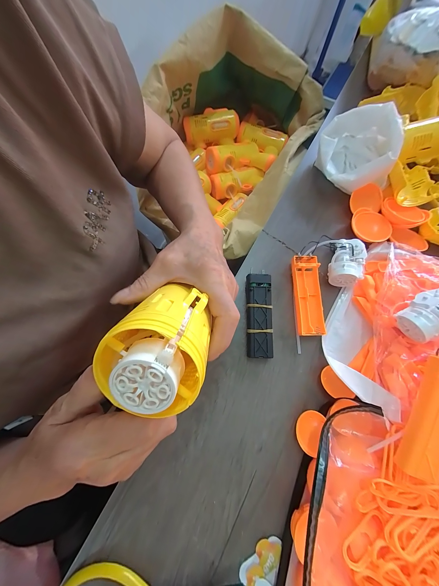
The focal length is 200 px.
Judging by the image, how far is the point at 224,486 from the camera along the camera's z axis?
0.23 meters

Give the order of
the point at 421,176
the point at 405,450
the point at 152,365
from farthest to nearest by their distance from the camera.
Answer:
the point at 421,176 > the point at 405,450 > the point at 152,365

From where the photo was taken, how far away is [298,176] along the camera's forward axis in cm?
36.2

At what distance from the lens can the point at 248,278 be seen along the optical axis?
10.76 inches

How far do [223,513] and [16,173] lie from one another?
357 millimetres

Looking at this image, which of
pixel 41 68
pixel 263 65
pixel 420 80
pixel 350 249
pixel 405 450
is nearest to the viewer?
pixel 41 68

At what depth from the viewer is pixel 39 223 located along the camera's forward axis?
0.15 metres

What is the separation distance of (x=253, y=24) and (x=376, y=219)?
17.20 inches

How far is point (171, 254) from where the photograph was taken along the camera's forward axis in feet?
0.58

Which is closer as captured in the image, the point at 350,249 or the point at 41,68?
the point at 41,68

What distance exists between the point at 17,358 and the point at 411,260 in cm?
44.7

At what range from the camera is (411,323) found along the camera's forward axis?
8.66 inches

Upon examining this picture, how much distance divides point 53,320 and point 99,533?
0.23 m

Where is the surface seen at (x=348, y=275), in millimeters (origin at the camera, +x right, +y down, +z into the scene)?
(169, -23, 264)

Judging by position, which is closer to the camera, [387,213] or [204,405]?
[204,405]

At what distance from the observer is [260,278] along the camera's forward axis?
0.27 meters

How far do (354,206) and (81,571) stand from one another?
0.56 m

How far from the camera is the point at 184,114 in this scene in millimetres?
506

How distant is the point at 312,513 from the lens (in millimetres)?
179

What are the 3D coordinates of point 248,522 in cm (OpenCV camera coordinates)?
(3.1, 25.0, 22.0)

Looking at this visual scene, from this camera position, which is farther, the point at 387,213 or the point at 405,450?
the point at 387,213

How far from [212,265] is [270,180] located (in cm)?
31.1

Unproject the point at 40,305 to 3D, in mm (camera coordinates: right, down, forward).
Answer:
(-145, 10, 163)
